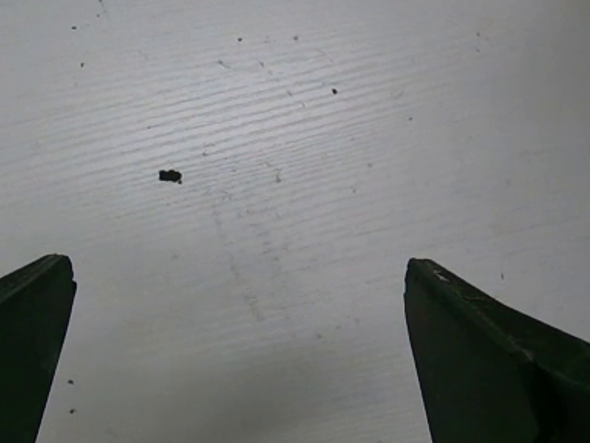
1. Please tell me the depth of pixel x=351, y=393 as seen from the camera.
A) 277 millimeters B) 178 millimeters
A) 277 millimeters
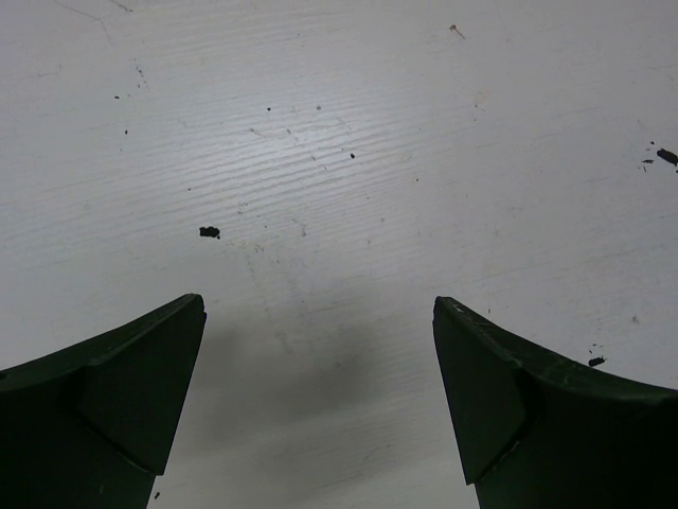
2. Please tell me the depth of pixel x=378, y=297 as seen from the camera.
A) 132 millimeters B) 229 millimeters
B) 229 millimeters
